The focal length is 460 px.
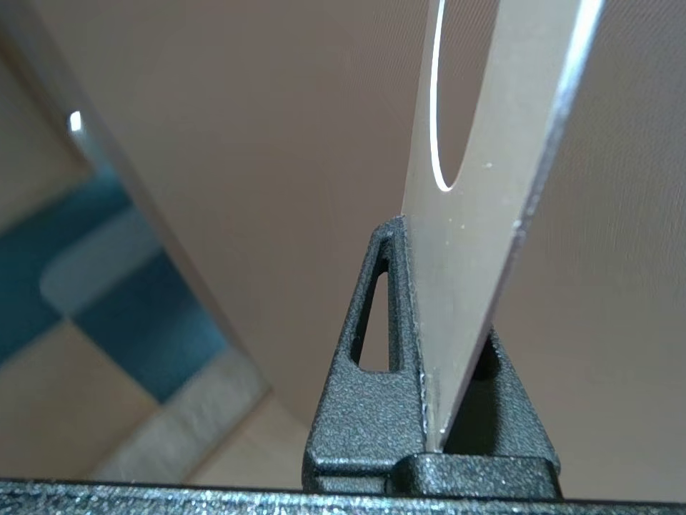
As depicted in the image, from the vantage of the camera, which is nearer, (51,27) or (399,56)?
(399,56)

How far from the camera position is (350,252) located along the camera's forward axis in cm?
38.7

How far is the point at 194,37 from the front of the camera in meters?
0.344

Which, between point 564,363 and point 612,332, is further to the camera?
point 564,363

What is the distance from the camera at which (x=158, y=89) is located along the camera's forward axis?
45.8 centimetres

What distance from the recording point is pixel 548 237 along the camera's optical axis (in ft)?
0.740

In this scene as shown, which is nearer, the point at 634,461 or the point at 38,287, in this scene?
the point at 634,461

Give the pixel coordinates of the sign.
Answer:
[476, 236]

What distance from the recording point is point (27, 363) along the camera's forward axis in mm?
1536

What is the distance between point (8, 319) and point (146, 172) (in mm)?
1431

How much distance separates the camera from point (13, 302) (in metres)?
1.810

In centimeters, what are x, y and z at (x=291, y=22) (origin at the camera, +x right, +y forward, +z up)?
(-2.8, 25.6, 12.9)

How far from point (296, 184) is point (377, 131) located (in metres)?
0.128

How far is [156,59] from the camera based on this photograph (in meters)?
0.417

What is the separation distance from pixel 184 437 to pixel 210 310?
1.063 ft

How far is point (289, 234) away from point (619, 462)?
0.327 m

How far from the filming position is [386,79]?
0.233 metres

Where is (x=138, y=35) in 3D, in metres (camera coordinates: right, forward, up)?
(-0.179, 0.412, 0.195)
